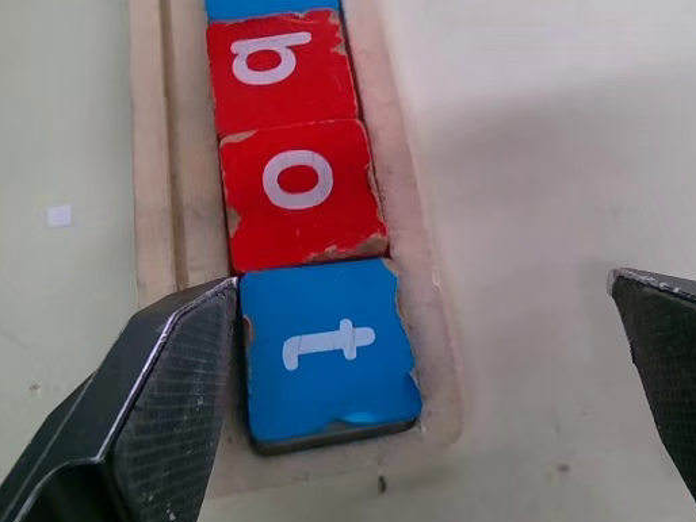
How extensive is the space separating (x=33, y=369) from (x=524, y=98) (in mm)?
130

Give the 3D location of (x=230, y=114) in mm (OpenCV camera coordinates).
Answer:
(-25, -32, 117)

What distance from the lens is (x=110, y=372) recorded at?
6.7cm

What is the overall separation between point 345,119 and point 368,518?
0.08 metres

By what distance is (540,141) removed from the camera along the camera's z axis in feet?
0.43

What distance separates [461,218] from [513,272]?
17mm

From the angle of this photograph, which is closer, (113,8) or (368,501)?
(368,501)

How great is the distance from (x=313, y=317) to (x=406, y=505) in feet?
0.13

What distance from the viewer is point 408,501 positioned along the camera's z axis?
0.342ft

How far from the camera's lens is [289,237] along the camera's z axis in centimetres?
10.8

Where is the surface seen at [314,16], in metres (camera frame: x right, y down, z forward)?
(-0.008, -0.058, 0.126)

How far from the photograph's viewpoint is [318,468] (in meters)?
0.10

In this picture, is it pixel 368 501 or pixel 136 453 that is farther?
pixel 368 501

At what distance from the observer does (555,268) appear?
0.398 feet

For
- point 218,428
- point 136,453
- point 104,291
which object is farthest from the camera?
point 104,291

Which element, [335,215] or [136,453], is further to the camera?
[335,215]

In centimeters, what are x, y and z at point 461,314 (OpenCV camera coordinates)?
(2.5, 1.2, 11.6)

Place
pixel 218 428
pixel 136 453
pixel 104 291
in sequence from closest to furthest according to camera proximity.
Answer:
pixel 136 453 → pixel 218 428 → pixel 104 291

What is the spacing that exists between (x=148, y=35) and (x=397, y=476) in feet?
0.38

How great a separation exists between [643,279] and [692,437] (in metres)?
0.03

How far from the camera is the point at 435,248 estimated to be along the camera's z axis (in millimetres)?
121

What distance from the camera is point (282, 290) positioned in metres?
0.10

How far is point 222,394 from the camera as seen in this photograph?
0.309 feet
